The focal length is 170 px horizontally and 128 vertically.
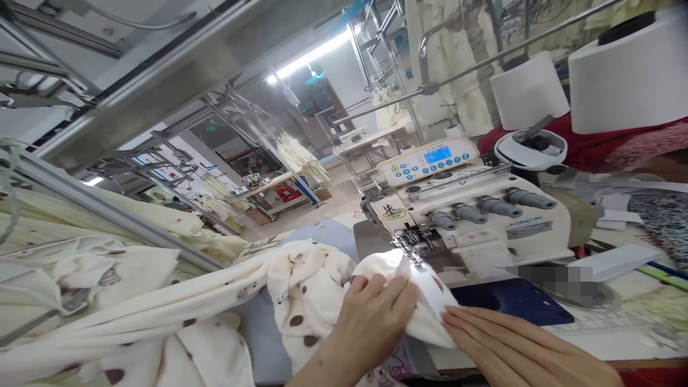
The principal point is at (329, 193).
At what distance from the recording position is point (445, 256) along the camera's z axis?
276mm

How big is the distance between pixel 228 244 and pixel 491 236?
994 millimetres

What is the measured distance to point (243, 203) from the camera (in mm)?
3293

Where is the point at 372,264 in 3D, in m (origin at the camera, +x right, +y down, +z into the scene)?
(0.069, 0.151, 0.271)

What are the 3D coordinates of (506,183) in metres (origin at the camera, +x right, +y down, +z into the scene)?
(0.233, -0.018, 0.222)

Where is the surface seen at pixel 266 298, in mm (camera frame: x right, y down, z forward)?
(-176, 391, 475)

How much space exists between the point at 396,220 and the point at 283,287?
338 millimetres

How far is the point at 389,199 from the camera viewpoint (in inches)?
9.96

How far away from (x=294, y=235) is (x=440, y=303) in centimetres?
61.7

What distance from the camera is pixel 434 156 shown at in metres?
0.286

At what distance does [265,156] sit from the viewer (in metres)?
7.350

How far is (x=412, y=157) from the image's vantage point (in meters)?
0.292

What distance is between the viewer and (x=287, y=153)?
2.711 m

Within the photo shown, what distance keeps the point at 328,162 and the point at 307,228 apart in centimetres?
343.7

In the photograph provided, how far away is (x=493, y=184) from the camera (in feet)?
0.746

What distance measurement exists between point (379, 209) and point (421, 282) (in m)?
0.145

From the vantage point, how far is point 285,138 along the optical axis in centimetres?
260.8

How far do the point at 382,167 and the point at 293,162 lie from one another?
2618 mm
